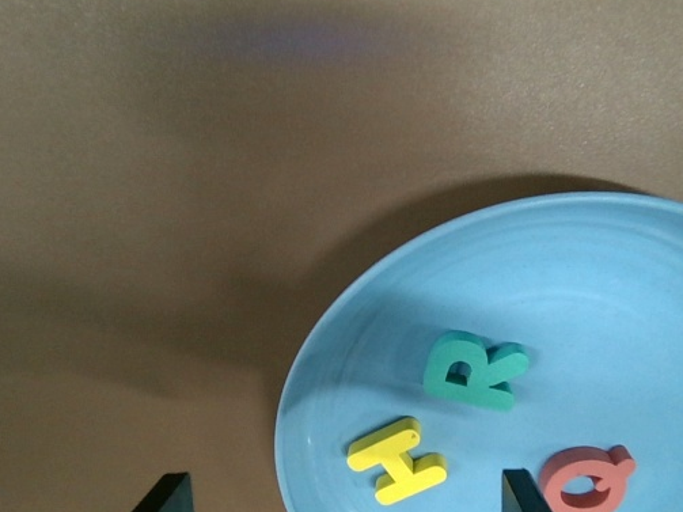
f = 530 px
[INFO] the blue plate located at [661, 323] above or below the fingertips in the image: above
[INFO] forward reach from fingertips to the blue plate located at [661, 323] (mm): 25
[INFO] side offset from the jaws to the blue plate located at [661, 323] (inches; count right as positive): +4
